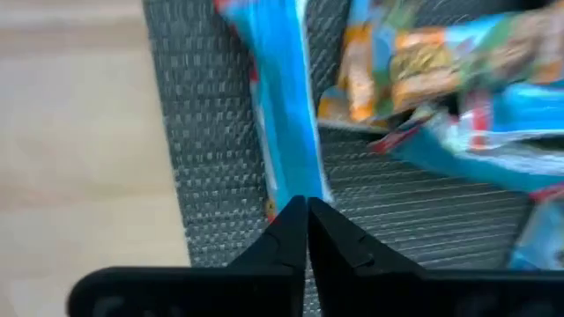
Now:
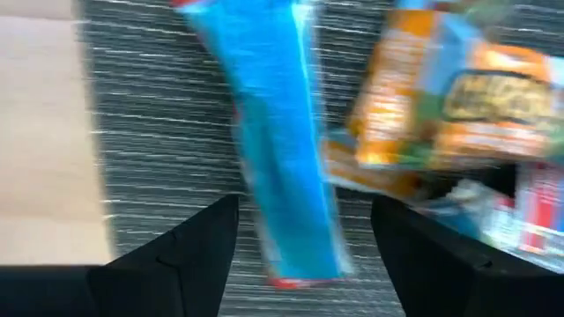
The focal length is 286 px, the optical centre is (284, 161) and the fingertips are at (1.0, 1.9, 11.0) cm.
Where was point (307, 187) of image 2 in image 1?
[302, 124]
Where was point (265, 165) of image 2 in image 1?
[274, 111]
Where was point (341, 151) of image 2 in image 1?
[334, 105]
